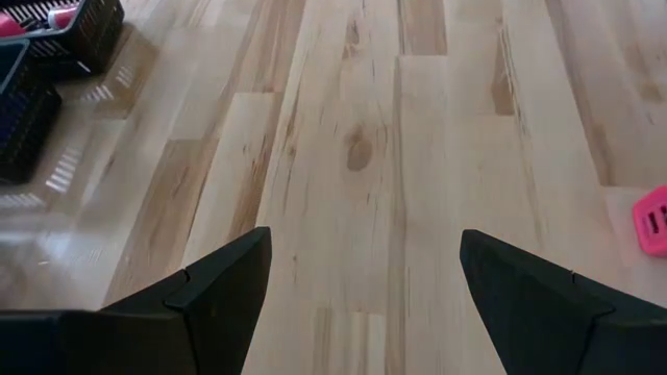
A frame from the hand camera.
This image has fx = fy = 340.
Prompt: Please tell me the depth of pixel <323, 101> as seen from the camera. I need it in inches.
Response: 10.7

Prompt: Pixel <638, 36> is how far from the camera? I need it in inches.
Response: 10.7

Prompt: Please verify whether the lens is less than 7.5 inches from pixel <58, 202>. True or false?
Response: False

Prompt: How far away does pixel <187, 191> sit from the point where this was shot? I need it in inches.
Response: 9.6

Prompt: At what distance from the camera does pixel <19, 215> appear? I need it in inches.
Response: 9.8

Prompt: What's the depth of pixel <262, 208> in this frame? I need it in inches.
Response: 9.1

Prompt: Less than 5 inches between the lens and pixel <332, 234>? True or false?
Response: False

